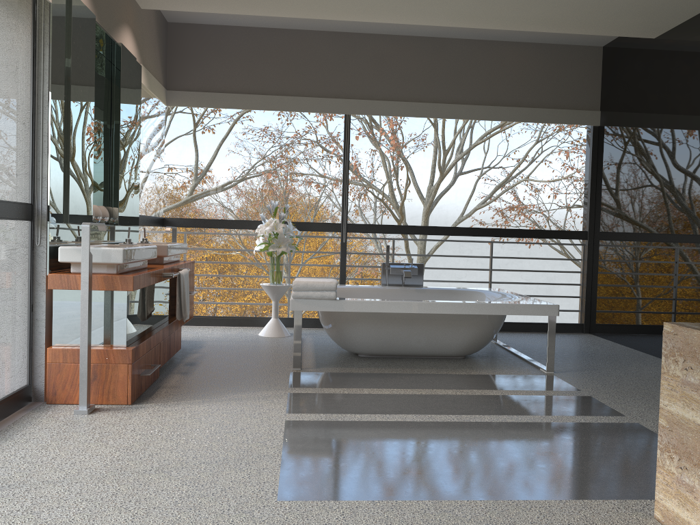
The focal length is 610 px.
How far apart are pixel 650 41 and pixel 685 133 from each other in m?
1.08

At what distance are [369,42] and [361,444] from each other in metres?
4.49

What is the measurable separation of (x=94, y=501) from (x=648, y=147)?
517cm

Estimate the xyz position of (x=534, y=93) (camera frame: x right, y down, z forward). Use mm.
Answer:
(1902, -1684, 6258)

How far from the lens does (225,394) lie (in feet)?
11.8

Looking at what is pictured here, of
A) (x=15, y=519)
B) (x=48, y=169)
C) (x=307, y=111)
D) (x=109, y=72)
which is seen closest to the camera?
(x=15, y=519)

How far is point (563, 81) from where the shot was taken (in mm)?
6276

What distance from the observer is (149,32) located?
528 cm

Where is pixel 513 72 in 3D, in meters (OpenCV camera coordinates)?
(1.68, -1.89, 6.23)

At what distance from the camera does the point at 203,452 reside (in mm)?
2637

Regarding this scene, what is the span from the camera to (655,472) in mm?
2568

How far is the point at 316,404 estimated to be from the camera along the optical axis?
3.44m

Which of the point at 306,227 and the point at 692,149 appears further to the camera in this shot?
the point at 306,227

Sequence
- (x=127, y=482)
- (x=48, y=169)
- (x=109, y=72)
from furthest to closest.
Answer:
(x=109, y=72), (x=48, y=169), (x=127, y=482)

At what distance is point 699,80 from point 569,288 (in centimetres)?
404

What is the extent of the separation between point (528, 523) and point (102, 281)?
7.93 feet

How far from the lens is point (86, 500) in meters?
2.15

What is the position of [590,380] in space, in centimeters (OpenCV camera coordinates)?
(168, 87, 424)

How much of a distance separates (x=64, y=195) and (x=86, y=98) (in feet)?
2.20

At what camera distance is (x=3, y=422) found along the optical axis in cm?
296

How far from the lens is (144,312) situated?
3728 millimetres

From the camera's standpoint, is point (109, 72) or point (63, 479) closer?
point (63, 479)

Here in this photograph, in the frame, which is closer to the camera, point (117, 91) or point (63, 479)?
point (63, 479)
